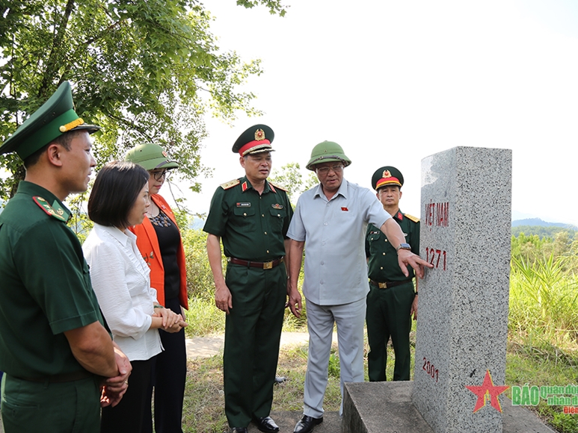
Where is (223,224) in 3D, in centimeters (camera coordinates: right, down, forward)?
(-51, 6, 336)

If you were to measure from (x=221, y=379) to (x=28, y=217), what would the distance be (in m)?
3.66

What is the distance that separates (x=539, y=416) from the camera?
3413 mm

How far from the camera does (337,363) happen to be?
492cm

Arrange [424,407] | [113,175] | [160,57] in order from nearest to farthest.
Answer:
[113,175] → [424,407] → [160,57]

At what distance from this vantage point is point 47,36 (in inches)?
248

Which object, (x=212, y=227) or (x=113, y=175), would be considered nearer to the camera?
(x=113, y=175)

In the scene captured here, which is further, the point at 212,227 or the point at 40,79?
the point at 40,79

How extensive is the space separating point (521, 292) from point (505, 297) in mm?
4664

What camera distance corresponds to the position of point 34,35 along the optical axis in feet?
20.5

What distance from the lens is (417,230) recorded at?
155 inches

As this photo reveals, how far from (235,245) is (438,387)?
5.60ft

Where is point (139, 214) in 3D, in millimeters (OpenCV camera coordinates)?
(-720, -9, 2083)

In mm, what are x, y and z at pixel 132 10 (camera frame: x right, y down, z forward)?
(-1922, -2533, 5324)

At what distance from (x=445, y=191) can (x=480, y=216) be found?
0.23 meters

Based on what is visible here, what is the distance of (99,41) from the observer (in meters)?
6.83

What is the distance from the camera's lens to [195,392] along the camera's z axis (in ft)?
14.1

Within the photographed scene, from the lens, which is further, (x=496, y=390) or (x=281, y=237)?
(x=281, y=237)

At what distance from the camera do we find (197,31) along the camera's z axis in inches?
301

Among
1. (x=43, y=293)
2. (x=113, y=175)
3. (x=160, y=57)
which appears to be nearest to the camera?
(x=43, y=293)

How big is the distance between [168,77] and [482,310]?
585 centimetres

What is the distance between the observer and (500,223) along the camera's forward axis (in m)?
2.22

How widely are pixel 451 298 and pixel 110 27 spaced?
689cm
